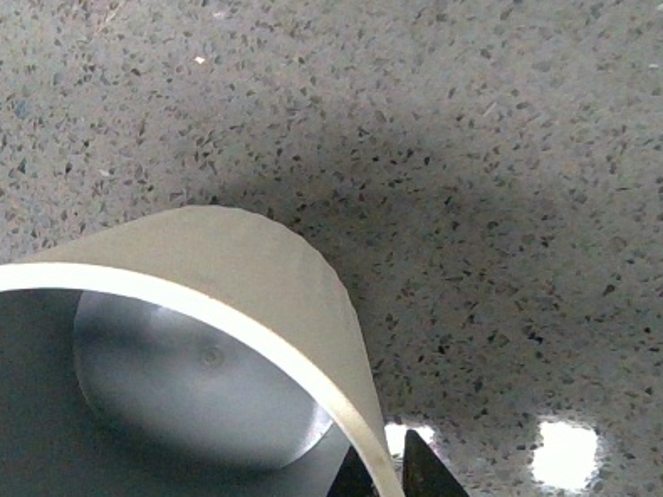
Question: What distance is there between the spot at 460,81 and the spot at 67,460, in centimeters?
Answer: Straight line: 13.5 cm.

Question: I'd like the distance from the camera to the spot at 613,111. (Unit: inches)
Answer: The camera is 6.8 in from the spot at 613,111.

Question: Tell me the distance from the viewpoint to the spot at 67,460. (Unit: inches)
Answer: 5.6 in or so.

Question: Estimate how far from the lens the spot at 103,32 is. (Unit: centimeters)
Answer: It's roughly 19.9 cm from the lens.

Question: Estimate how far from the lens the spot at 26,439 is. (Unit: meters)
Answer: It's 0.133 m away.

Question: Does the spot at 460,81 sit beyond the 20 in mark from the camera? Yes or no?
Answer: no

